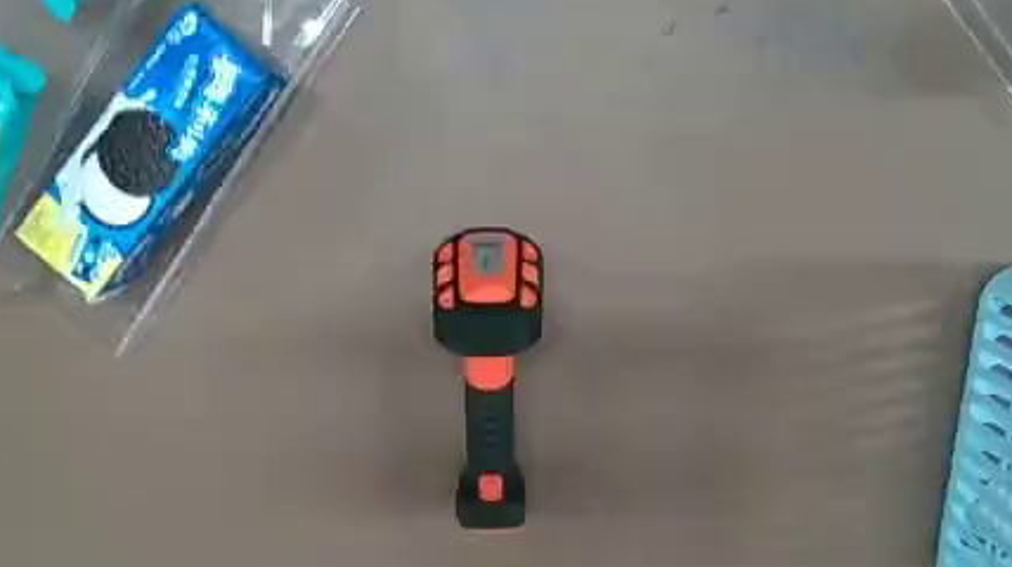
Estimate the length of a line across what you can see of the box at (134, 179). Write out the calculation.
Physical size ≈ 17.7 cm
Edge pixels: (61, 275), (240, 42)
Size in pixels = √((240 - 61)² + (275 - 42)²) = 294 px
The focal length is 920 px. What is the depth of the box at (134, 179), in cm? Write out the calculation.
Depth = focal length · physical size / size in pixels = 920 · 17.7 / 294 = 55.4 cm
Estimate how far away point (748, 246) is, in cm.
63.5
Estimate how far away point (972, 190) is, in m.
0.624
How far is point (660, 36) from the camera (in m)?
0.598
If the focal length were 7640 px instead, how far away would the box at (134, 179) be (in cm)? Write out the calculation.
Depth = focal length · physical size / size in pixels = 7640 · 17.7 / 294 = 460.0 cm
